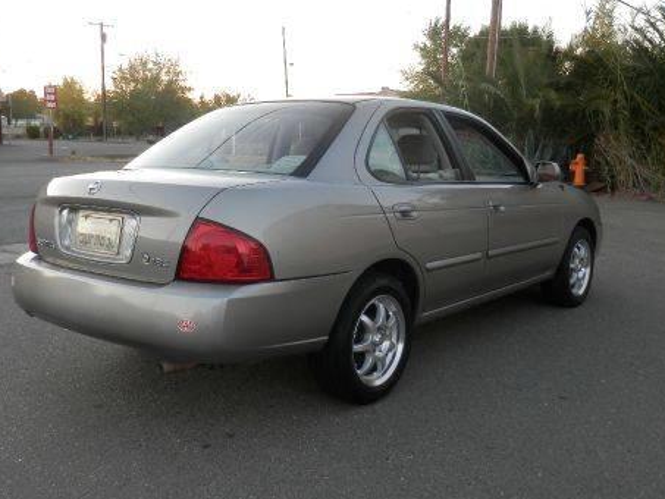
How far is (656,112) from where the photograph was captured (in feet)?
47.4

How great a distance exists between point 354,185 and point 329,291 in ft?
1.86

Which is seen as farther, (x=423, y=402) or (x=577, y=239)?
(x=577, y=239)

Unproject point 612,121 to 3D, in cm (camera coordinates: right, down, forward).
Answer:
(576, -264, 1517)

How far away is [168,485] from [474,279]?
234 centimetres

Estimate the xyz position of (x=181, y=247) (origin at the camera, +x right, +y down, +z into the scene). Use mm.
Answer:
(-638, -9, 3041)

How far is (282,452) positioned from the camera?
317 cm

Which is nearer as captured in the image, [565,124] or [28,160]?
[565,124]

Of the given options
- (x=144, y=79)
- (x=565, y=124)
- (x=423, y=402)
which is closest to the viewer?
(x=423, y=402)

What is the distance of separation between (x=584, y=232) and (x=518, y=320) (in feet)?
3.52

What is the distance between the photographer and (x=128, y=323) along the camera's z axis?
310 centimetres

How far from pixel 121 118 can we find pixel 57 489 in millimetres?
73319

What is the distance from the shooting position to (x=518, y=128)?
1650 cm

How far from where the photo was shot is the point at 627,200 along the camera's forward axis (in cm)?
1496

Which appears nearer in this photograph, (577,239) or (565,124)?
(577,239)

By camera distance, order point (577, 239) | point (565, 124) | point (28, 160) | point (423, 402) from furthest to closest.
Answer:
point (28, 160)
point (565, 124)
point (577, 239)
point (423, 402)

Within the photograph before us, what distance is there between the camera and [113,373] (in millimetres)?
4037

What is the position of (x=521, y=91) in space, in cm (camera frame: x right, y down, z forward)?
(417, -348, 1619)

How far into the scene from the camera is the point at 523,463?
3.15 metres

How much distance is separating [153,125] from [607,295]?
69.3 meters

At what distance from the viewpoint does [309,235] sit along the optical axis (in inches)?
127

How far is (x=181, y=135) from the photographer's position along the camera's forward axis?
428cm

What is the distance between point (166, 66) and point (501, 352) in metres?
72.8
